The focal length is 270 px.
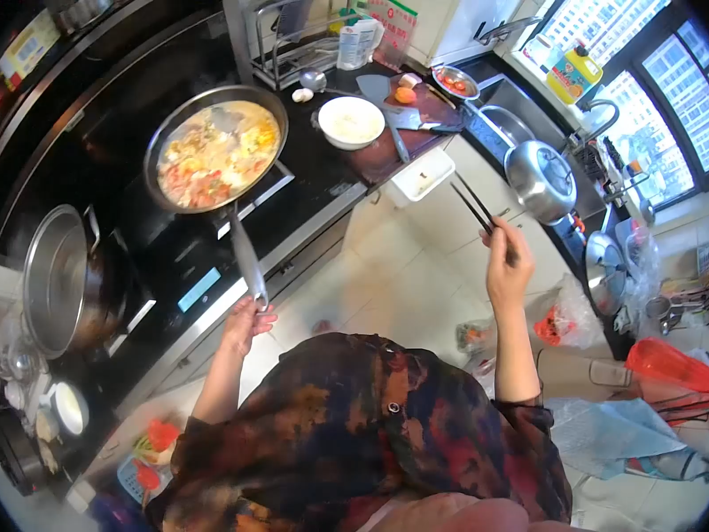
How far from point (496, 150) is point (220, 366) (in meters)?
0.910

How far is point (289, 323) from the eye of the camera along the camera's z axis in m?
1.237

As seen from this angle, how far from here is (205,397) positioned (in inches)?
14.19

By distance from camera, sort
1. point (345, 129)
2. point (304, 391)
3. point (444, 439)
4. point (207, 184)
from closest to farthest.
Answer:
point (444, 439), point (304, 391), point (207, 184), point (345, 129)

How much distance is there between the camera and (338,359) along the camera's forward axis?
30.5cm

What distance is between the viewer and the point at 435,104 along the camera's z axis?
681 millimetres

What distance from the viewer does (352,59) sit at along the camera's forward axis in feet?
2.227

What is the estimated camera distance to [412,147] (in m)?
0.630

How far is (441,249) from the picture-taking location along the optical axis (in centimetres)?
139.1

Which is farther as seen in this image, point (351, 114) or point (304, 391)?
point (351, 114)

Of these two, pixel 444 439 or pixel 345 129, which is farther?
pixel 345 129

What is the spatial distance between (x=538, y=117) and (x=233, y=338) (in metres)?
1.284

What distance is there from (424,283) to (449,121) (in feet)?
2.790

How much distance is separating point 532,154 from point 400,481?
2.810 feet

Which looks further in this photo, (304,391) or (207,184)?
(207,184)

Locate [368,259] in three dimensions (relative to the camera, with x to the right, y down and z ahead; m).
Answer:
(0.071, -0.032, 1.343)

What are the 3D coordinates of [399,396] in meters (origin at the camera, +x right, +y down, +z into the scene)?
(0.048, 0.139, 0.264)

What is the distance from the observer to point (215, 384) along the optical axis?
0.376 meters

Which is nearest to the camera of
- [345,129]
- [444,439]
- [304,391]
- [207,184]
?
[444,439]

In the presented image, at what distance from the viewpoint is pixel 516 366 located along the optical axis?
0.320 metres

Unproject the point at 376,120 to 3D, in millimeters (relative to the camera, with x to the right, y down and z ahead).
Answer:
(51, -347, 583)

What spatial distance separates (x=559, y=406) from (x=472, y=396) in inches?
28.04

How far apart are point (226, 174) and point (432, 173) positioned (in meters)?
0.608
